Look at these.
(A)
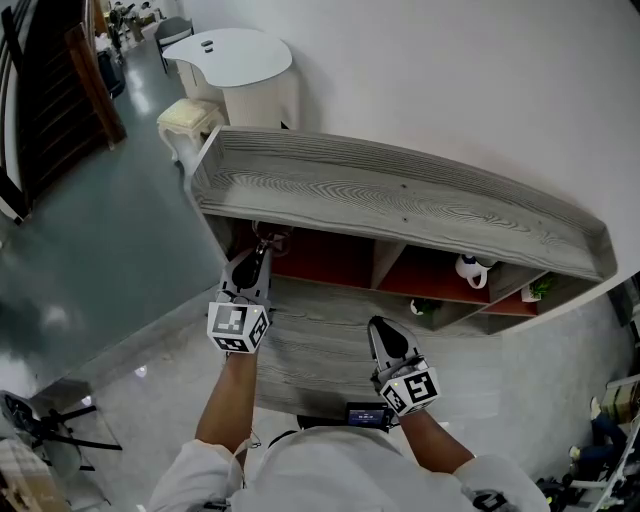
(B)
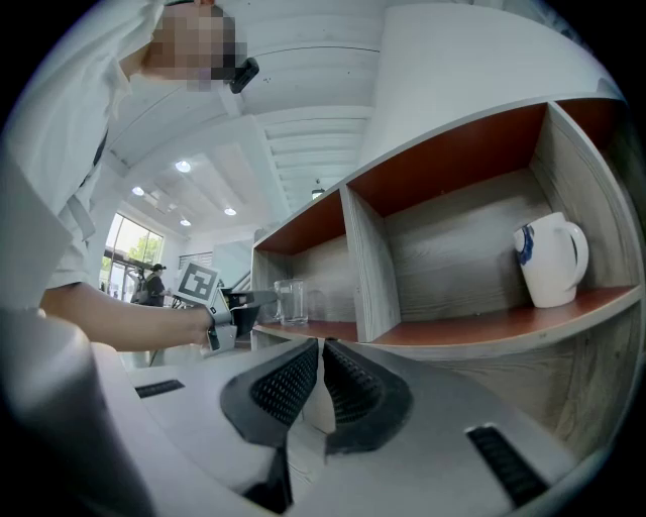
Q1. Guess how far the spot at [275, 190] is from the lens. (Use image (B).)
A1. Around 2.066 m.

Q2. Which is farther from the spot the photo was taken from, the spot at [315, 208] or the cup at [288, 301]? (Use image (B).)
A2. The cup at [288, 301].

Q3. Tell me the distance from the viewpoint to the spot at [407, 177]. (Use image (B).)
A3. Around 0.183 m.

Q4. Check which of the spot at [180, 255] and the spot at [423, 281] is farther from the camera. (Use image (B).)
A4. The spot at [180, 255].

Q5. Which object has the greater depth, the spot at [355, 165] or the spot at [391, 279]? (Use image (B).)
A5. The spot at [355, 165].

